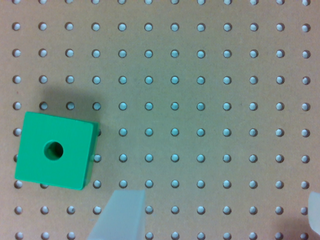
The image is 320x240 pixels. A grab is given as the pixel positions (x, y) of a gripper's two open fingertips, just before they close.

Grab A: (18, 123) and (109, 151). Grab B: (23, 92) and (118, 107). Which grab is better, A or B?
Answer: A

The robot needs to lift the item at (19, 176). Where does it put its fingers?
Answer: [[18, 140], [106, 155]]

